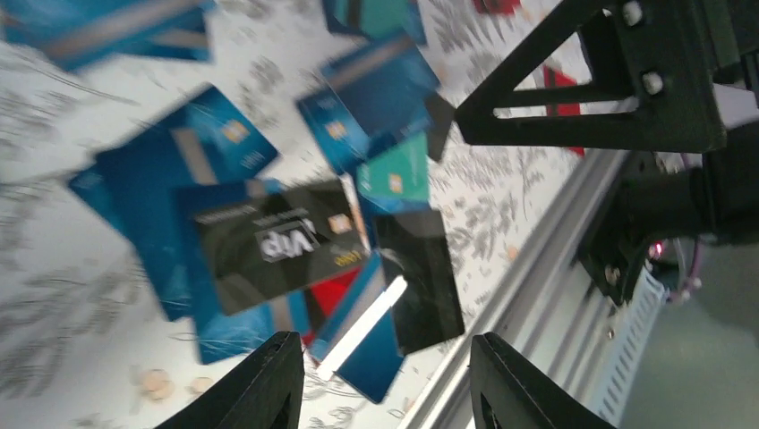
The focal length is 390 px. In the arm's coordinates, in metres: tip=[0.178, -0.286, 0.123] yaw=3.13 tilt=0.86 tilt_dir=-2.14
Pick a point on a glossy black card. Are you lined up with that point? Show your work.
Glossy black card: pixel (412, 243)
Spot straight below the gripper: (266, 336)
Error right in the picture ≈ 0.089 m
Error up in the picture ≈ 0.055 m
Picture right, in the arm's axes = (cos(yaw), sin(yaw)) = (cos(3.13), sin(3.13)) = (-1.000, 0.012)
Picture up, in the arm's axes = (-sin(yaw), cos(yaw)) = (-0.012, -1.000)
Move = error right * picture right + error up * picture up = 0.089 * (-1.000, 0.012) + 0.055 * (-0.012, -1.000) = (-0.090, -0.054) m
Goal = tip + move = (0.178, -0.286) + (-0.090, -0.054) = (0.088, -0.340) m
Distance to move = sqrt((-0.090)^2 + (-0.054)^2) = 0.105 m
Lined up (within 0.02 m)? 0.105 >= 0.02, so no
